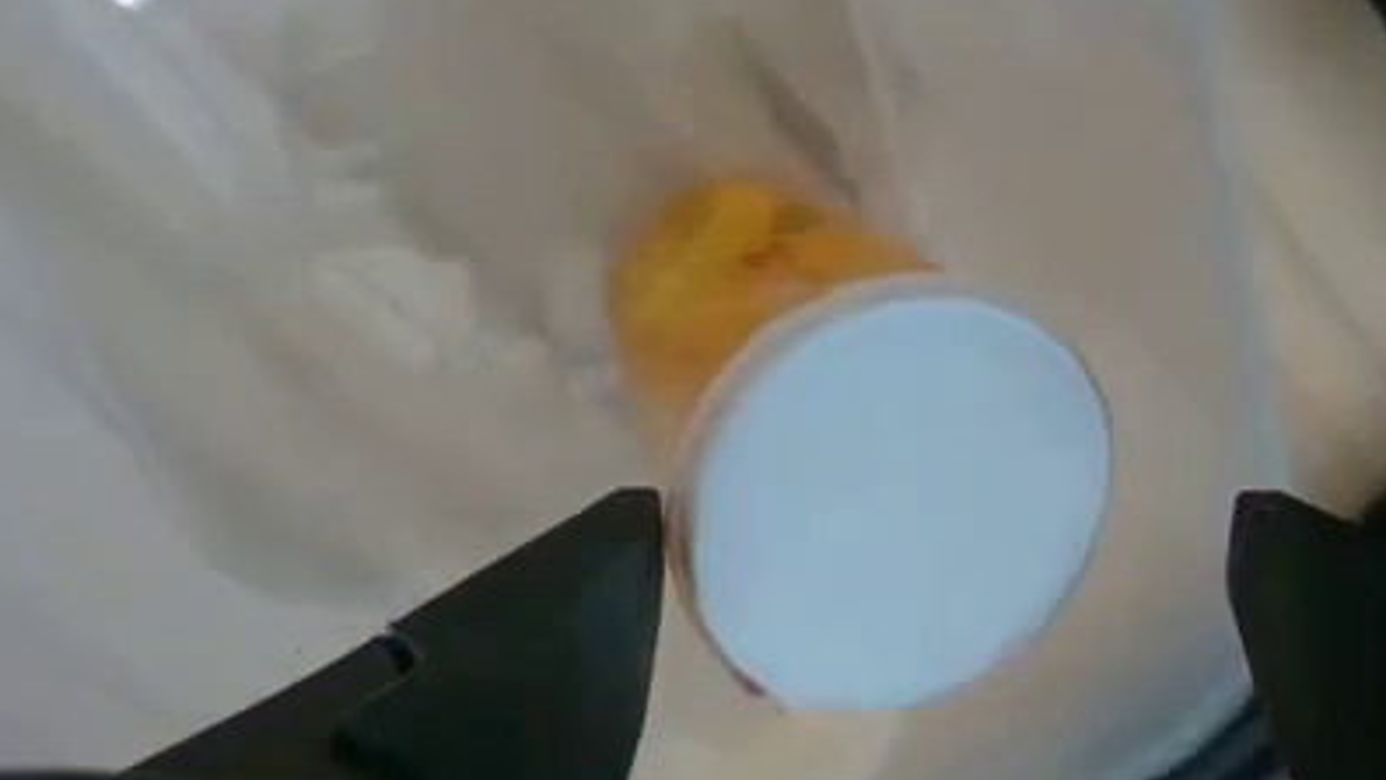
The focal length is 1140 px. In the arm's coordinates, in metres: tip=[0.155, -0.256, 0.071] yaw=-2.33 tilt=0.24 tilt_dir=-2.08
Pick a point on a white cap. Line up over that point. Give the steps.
White cap: at (897, 491)
Where the gripper would land: (947, 505)
Error right in the image ~ -0.005 m
Error up in the image ~ 0.002 m
Image right, in the arm's axes = (cos(yaw), sin(yaw)) = (cos(-2.33), sin(-2.33)) = (-0.688, -0.725)
Image up, in the arm's axes = (-sin(yaw), cos(yaw)) = (0.725, -0.688)
Move = error right * image right + error up * image up = -0.005 * (-0.688, -0.725) + 0.002 * (0.725, -0.688) = (0.005, 0.002) m
Goal = tip + move = (0.155, -0.256) + (0.005, 0.002) = (0.160, -0.254) m
Length of the move = sqrt(0.005**2 + 0.002**2) = 0.005 m
Lined up before the move (within 0.02 m)? 0.005 < 0.02, so yes
